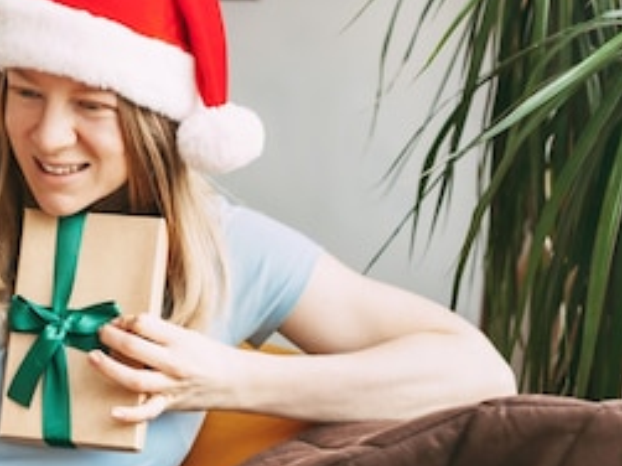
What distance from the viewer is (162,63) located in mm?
1550

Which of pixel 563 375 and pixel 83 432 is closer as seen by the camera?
pixel 83 432

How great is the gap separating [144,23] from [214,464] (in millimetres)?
452

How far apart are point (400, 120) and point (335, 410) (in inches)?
52.3

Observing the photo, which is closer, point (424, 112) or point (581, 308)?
point (581, 308)

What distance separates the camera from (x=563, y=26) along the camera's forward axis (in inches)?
73.1

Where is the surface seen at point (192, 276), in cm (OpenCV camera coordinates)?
(-11, 4, 159)

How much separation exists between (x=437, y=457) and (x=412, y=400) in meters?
0.21

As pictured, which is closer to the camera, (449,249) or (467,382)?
(467,382)

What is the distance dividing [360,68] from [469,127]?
0.73ft

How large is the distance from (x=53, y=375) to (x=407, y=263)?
1374 millimetres

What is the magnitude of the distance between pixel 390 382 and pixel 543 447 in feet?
0.88

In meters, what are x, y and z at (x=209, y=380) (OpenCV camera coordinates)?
(-0.09, 0.13, 1.54)

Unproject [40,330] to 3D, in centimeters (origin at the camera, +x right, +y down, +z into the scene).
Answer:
(-25, 9, 153)

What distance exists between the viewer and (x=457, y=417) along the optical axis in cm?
141

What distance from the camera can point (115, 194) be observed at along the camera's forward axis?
1631 millimetres

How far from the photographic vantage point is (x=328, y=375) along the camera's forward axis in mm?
1587

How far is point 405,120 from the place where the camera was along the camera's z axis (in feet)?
9.39

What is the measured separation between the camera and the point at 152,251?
1.55 m

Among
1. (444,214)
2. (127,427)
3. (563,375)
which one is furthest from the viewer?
(444,214)

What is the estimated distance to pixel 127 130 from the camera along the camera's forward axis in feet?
5.12

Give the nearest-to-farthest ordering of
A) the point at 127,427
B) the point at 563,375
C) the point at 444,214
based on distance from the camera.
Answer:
the point at 127,427 < the point at 563,375 < the point at 444,214

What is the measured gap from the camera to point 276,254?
1.67 metres
